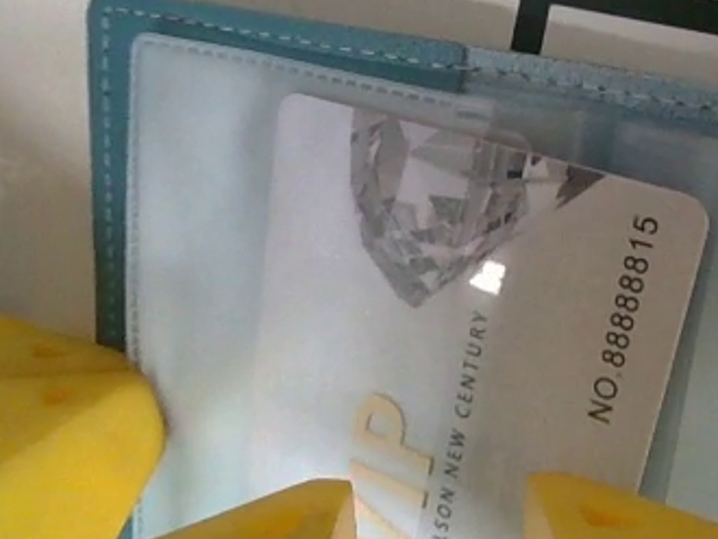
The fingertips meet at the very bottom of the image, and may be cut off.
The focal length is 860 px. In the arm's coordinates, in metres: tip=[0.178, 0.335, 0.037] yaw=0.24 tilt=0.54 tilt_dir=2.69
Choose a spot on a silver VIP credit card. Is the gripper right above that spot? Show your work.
Silver VIP credit card: at (481, 307)
Going straight down, the gripper lands at: (489, 464)
Error right in the image ~ 0.000 m
Error up in the image ~ 0.020 m
Image right, in the arm's axes = (cos(yaw), sin(yaw)) = (cos(0.24), sin(0.24)) = (0.971, 0.238)
Image up, in the arm's axes = (-sin(yaw), cos(yaw)) = (-0.238, 0.971)
Move = error right * image right + error up * image up = 0.000 * (0.971, 0.238) + 0.020 * (-0.238, 0.971) = (-0.005, 0.019) m
Target = tip + move = (0.178, 0.335) + (-0.005, 0.019) = (0.173, 0.354) m
Length of the move = sqrt((-0.005)**2 + 0.019**2) = 0.01965 m
Lined up (within 0.02 m)? 0.01965 < 0.02, so yes
